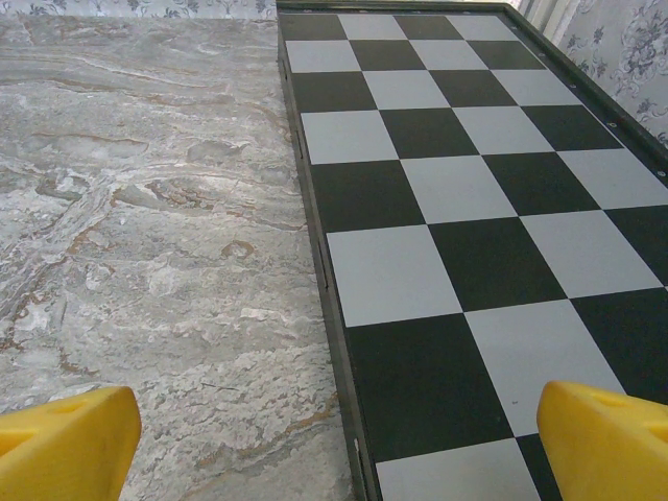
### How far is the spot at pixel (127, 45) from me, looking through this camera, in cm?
31.4cm or so.

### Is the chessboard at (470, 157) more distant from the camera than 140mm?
Yes.

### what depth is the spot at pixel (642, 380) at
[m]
About 0.124m.

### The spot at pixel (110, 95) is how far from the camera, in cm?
27.0cm or so.

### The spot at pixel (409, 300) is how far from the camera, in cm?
Around 13.7cm.

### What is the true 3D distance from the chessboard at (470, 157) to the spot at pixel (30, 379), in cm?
Close to 20.2cm.

